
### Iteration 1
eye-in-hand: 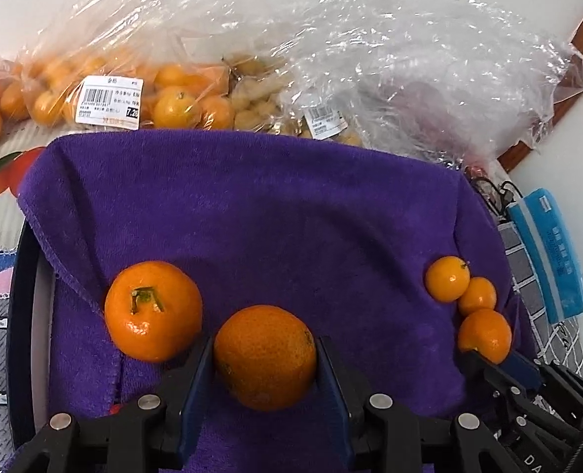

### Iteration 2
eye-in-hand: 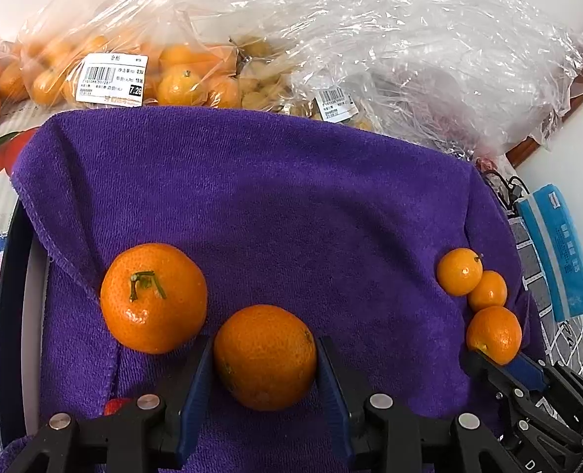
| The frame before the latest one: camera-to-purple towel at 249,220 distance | 0.179 m. |
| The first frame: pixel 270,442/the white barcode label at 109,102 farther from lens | The white barcode label at 109,102. |
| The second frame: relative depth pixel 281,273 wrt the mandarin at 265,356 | 0.059 m. |
